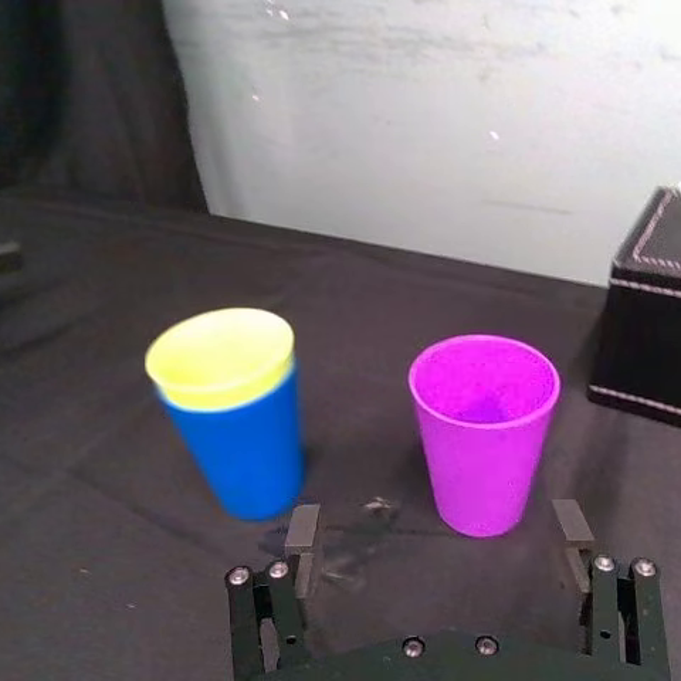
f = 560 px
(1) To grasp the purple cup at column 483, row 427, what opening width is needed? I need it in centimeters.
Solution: Approx. 5.5 centimeters.
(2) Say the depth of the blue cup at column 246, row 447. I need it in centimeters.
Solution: Approx. 24.7 centimeters.
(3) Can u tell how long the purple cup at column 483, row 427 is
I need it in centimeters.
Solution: Approx. 9.2 centimeters.
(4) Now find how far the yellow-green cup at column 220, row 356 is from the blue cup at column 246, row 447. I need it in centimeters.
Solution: Approx. 5.8 centimeters.
